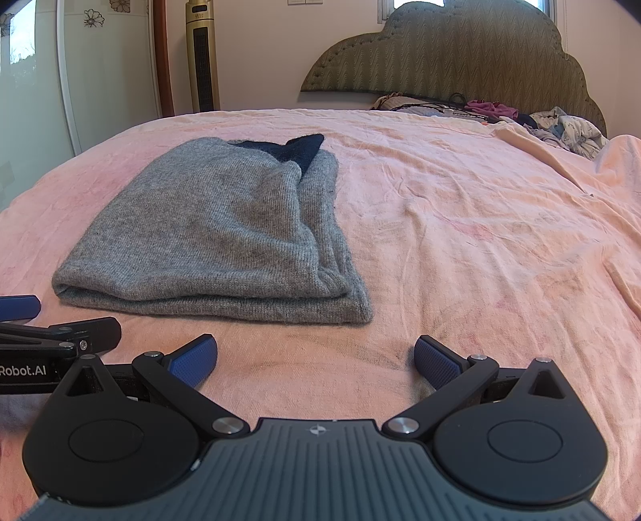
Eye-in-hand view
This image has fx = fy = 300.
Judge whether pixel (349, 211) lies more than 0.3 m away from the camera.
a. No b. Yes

a

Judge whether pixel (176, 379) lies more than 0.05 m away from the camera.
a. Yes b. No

a

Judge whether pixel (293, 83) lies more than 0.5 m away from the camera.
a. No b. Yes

b

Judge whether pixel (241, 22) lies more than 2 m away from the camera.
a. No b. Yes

a

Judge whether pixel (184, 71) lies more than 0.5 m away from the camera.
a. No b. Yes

b

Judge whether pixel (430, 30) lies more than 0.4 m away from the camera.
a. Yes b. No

a

